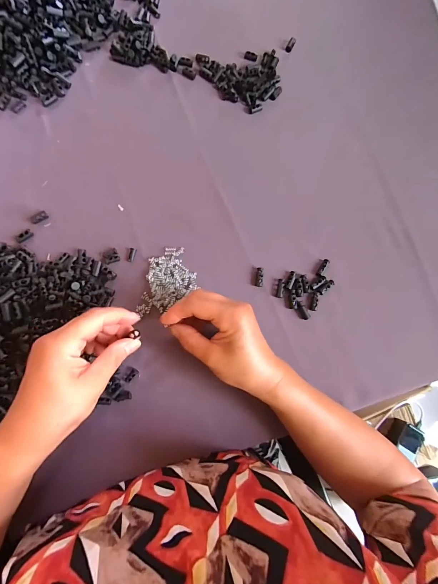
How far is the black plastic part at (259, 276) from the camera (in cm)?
36.5
